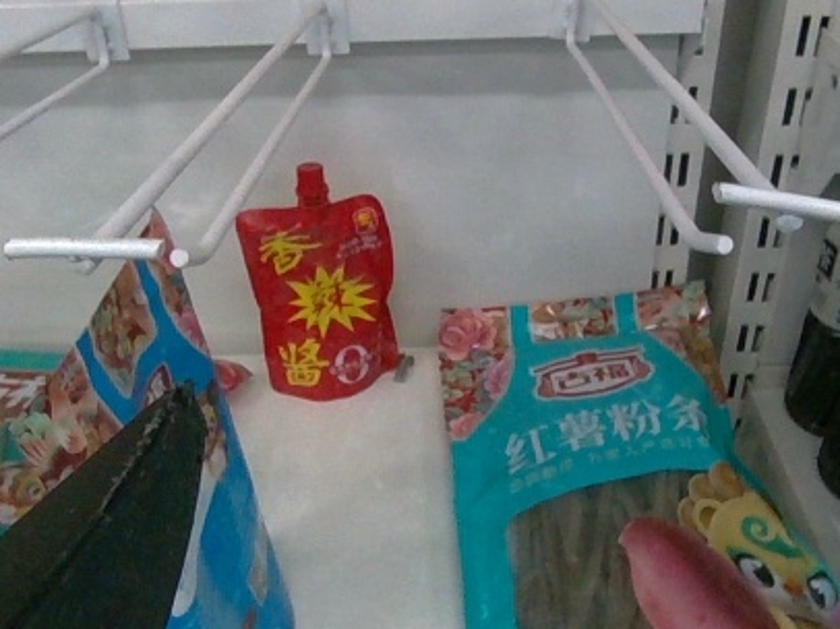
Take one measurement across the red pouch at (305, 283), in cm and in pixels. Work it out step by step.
Actual size ≈ 9.3 cm
Opposite edges: (255, 295), (393, 265)
Size in the image = √((393 - 255)² + (295 - 265)²) = 141 px
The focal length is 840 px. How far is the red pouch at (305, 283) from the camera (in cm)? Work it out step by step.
Distance = focal length × actual size / size in the image = 840 × 9.3 / 141 = 55.4 cm
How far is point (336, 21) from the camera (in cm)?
48.1
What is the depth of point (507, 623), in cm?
41.1
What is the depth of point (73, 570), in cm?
7.1
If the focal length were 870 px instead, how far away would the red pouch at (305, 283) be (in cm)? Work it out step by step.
Distance = focal length × actual size / size in the image = 870 × 9.3 / 141 = 57.4 cm
